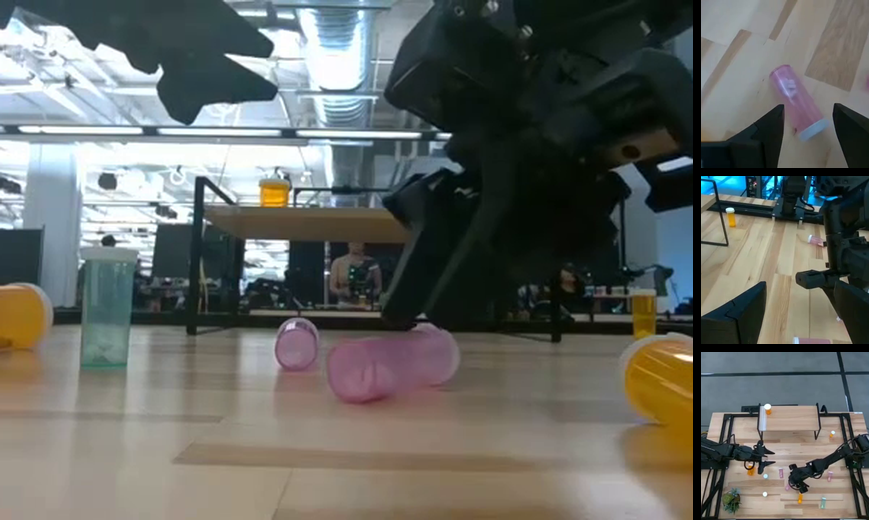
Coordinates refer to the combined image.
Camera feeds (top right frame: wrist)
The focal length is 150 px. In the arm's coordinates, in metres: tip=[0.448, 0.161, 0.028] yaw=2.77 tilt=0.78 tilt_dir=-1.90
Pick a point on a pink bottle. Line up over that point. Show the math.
Pink bottle: pixel (796, 102)
Spot straight below the gripper: (808, 117)
Offset right in the image ~ -0.009 m
Offset up in the image ~ 0.013 m
Image right, in the arm's axes = (cos(yaw), sin(yaw)) = (cos(2.77), sin(2.77)) = (-0.932, 0.363)
Image up, in the arm's axes = (-sin(yaw), cos(yaw)) = (-0.363, -0.932)
Move = offset right * image right + offset up * image up = -0.009 * (-0.932, 0.363) + 0.013 * (-0.363, -0.932) = (0.004, -0.015) m
New position = tip + move = (0.448, 0.161) + (0.004, -0.015) = (0.452, 0.146) m
Distance to move = sqrt(0.004**2 + (-0.015)**2) = 0.016 m
Already lined up (within 0.02 m)? 0.016 < 0.02, so yes
